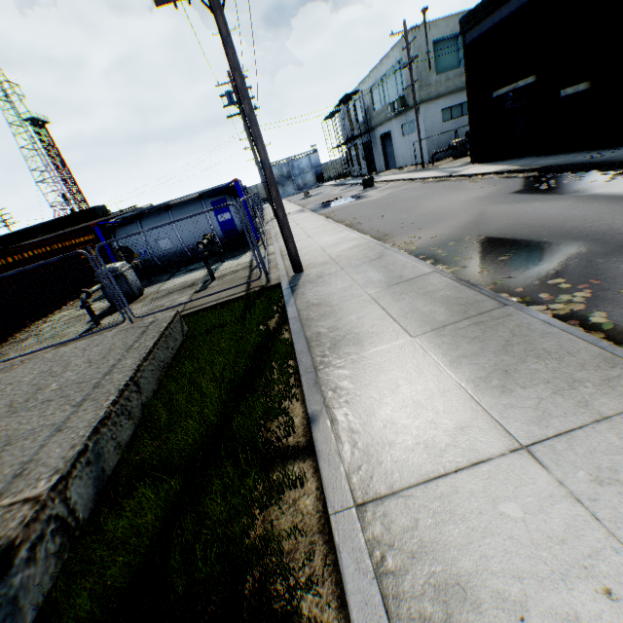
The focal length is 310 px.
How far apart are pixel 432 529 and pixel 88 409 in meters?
3.88

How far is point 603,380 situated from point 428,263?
393cm

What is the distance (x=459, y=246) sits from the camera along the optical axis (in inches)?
283

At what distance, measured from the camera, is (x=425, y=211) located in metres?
11.6

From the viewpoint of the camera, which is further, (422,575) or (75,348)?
(75,348)

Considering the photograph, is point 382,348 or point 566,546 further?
point 382,348

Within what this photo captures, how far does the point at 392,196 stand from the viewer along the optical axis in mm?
17953

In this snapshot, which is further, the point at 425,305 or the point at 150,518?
the point at 425,305

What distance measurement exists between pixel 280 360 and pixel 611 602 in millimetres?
3670

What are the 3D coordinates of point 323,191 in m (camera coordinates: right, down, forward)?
(1.59, -15.67, 40.59)

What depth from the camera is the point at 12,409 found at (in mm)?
4379

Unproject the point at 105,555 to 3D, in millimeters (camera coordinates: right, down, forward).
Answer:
(-1668, 1975, 2523)

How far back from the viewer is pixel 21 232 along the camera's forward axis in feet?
119

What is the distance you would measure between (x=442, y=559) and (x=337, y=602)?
0.72 meters

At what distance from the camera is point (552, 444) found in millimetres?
2283

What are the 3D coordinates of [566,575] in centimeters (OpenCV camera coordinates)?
(134, 139, 164)

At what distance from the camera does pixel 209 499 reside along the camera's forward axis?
2.76 metres

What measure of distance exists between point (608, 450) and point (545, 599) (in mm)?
1134

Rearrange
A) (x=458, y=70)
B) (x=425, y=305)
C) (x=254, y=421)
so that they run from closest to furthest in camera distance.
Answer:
(x=254, y=421)
(x=425, y=305)
(x=458, y=70)

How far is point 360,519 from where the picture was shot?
2.19 metres

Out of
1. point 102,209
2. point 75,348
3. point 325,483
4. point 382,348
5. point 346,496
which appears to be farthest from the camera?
point 102,209

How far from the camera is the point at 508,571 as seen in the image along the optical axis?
1720 mm

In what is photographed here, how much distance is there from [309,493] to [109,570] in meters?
1.57
